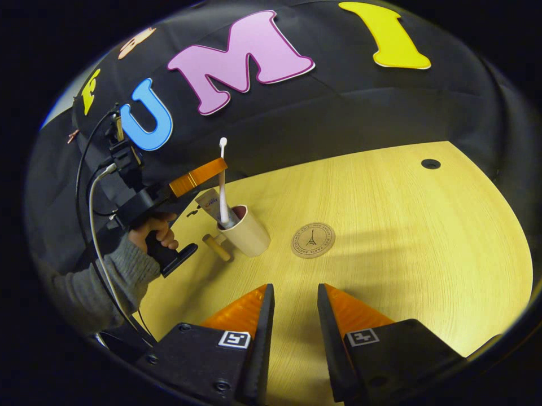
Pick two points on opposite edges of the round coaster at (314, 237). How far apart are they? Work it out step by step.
Actual span ≈ 8.9 cm
Edge pixels: (292, 247), (334, 233)
Apparent span = √((334 - 292)² + (247 - 233)²) = 44 px
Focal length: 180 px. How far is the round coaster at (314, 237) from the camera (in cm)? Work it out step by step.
Depth = focal length · actual span / apparent span = 180 · 8.9 / 44 = 36.4 cm
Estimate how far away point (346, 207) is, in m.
0.38
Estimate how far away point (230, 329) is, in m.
0.08
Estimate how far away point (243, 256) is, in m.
0.39
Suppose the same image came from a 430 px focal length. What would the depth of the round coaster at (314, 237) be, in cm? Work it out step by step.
Depth = focal length · actual span / apparent span = 430 · 8.9 / 44 = 87.0 cm
